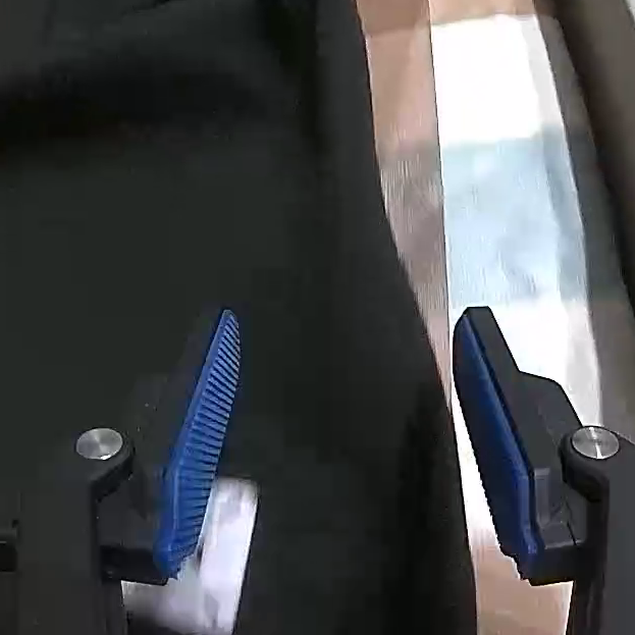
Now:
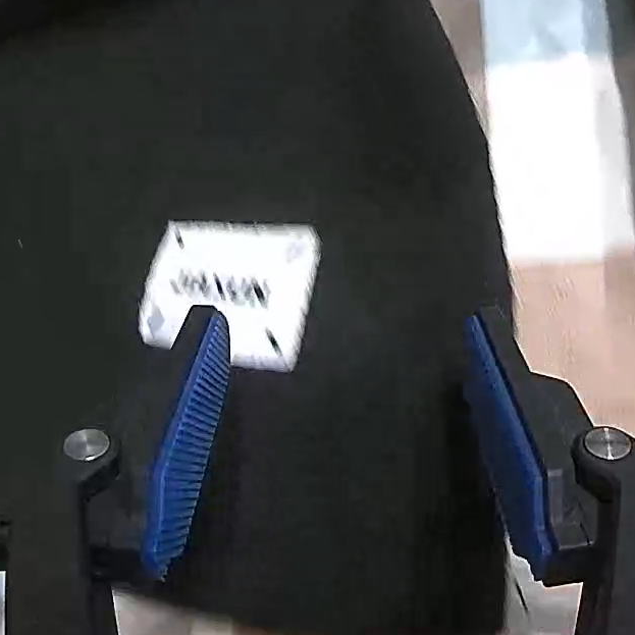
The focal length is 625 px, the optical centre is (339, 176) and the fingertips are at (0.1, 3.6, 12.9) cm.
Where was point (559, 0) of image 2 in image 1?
[531, 225]
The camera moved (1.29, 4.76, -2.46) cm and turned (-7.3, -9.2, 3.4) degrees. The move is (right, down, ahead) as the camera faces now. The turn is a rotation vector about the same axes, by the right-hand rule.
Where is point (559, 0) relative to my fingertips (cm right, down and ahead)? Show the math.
Match in image 1: (531, 225)
Lens distortion: too large to triangulate
Estimated depth ≈ 19.8 cm
Right of the camera ≈ 7.5 cm
Down from the camera ≈ -6.0 cm
From the fingertips = (right, down, depth) - fingertips = (7.5, -6.0, 19.8) - (0.1, 3.6, 12.9) = (7.4, -9.6, 6.9) cm
Between the fingers? no
